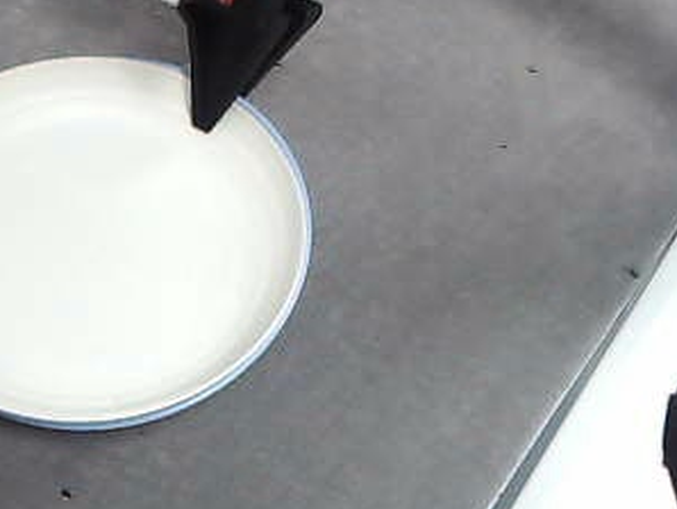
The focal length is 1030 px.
Please tell me the depth of pixel 114,76 as seen from the camera. (in mm) Answer: 589 millimetres
Could you work out the distance between pixel 171,387 and pixel 221,360? (in mm) Answer: 28 millimetres
What depth does the camera see pixel 221,360 at? (in mm) Answer: 510 millimetres
I'd like to know the distance between pixel 264,196 and pixel 487,507. (in mm) Answer: 199 millimetres
